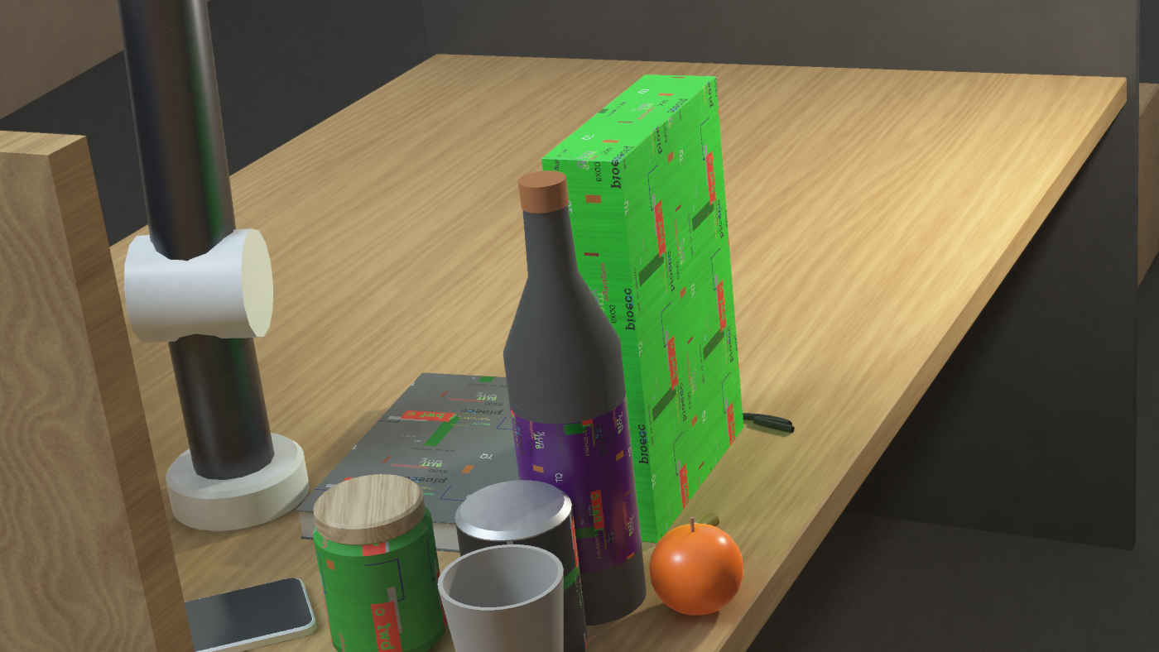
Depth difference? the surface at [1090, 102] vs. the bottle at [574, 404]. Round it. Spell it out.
Ninety-five centimetres.
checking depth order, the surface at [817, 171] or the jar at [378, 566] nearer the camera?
The jar at [378, 566].
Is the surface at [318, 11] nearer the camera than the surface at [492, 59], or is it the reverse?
The surface at [492, 59].
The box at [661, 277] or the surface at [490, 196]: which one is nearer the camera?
The box at [661, 277].
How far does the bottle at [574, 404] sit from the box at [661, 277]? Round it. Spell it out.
Sixteen centimetres.
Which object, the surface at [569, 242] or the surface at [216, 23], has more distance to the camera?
The surface at [216, 23].
